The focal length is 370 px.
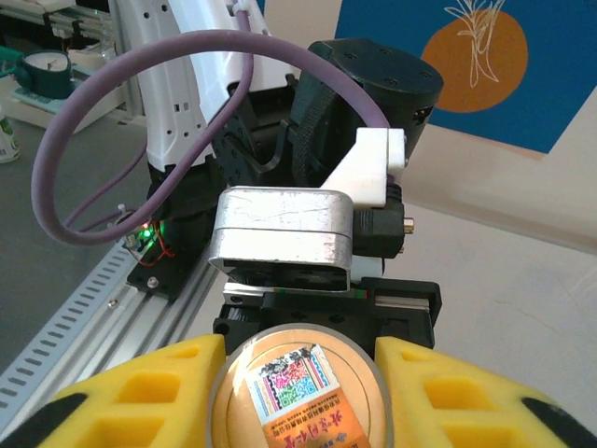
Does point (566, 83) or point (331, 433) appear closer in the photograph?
point (331, 433)

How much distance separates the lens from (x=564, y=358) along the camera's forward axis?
19.13 inches

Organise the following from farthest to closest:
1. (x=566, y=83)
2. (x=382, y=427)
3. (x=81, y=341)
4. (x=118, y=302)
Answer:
(x=566, y=83) → (x=118, y=302) → (x=81, y=341) → (x=382, y=427)

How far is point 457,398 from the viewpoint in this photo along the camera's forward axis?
6.7 centimetres

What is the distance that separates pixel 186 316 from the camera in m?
0.447

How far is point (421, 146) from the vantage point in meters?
0.684

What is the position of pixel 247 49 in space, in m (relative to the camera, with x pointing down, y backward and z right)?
(-0.060, -0.126, -0.017)

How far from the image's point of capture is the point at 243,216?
0.106 metres

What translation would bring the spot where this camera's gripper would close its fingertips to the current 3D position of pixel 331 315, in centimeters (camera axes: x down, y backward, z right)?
(0.4, -5.7, 1.3)

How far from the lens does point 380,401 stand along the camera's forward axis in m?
0.063

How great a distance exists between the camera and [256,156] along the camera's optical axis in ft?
0.779

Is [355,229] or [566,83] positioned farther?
[566,83]

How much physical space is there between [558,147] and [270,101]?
0.605m

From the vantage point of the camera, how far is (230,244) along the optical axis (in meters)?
0.103

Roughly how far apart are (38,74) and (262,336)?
782 millimetres

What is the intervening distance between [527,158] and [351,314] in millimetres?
658

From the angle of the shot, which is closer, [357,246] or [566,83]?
[357,246]

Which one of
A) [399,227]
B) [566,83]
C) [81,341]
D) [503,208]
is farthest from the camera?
[503,208]

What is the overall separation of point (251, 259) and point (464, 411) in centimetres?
6.2

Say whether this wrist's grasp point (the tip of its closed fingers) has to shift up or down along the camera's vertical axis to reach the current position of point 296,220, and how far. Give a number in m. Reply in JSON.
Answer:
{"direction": "up", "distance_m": 0.035}

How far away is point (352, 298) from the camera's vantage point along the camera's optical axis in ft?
0.506

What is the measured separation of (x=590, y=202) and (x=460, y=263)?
31.9cm

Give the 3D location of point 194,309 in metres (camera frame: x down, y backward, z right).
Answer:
(0.106, -0.456, -0.127)

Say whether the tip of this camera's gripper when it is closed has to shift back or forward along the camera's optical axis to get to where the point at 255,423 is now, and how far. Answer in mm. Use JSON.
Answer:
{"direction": "back", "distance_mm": 22}

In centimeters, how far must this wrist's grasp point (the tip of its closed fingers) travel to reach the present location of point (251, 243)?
3.3

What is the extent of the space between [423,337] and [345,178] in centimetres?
7.2

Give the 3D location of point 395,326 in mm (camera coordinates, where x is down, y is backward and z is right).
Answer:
(41, -147, 40)
